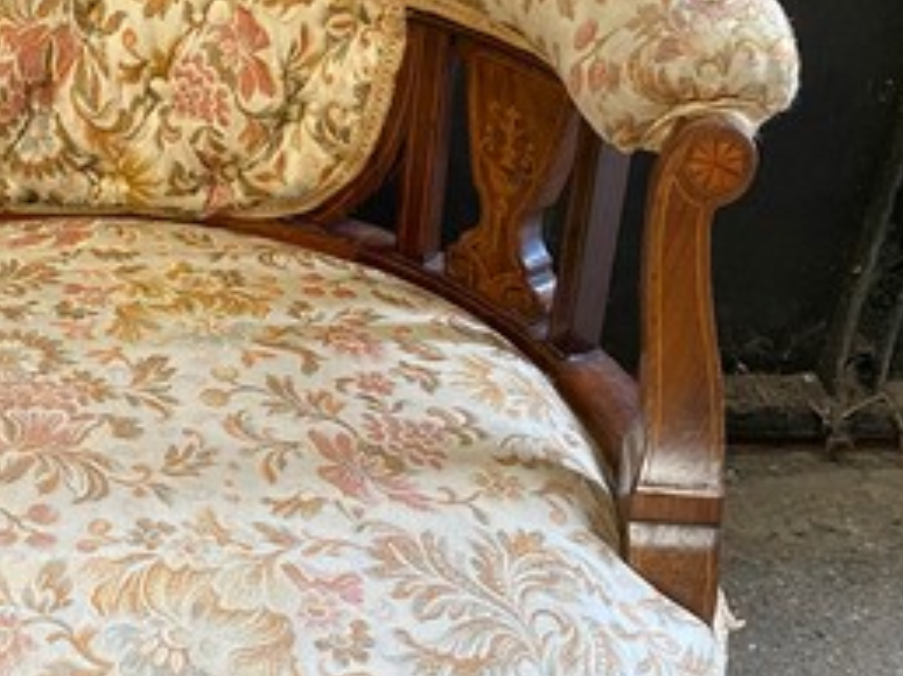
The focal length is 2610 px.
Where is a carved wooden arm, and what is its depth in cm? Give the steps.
Pixel: (684, 366)
Edges: (673, 597), (698, 120)
Size in the image = √((698 − 673)² + (597 − 120)²) = 478 px
Physical size ≈ 19.9 cm
Depth = focal length × physical size ÷ size in the image = 2610 × 19.9 ÷ 478 = 108.7 cm
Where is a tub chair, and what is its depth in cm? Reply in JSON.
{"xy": [78, 436], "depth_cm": 116.1}
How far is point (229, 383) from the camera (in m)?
1.204
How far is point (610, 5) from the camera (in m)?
1.138
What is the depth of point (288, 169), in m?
1.360
